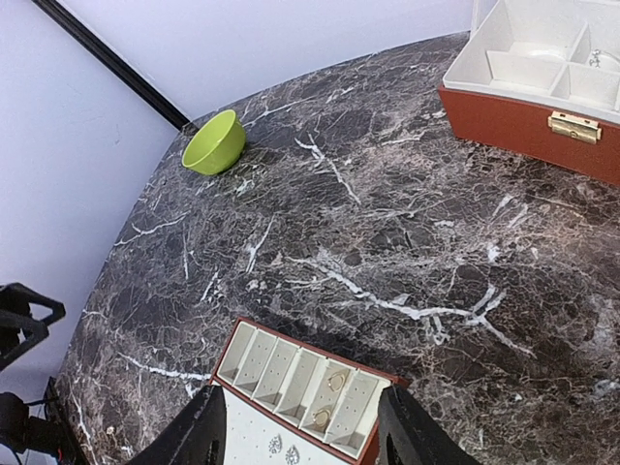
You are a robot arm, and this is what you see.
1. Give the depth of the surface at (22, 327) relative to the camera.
9.1 inches
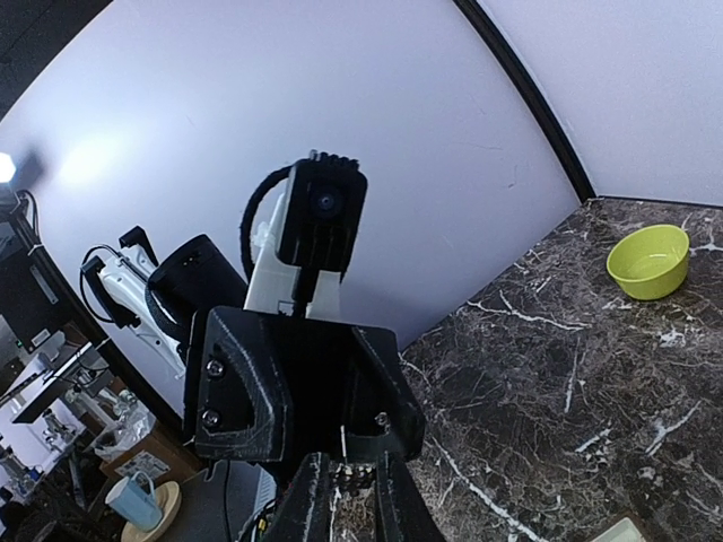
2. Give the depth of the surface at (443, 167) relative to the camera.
27.6 inches
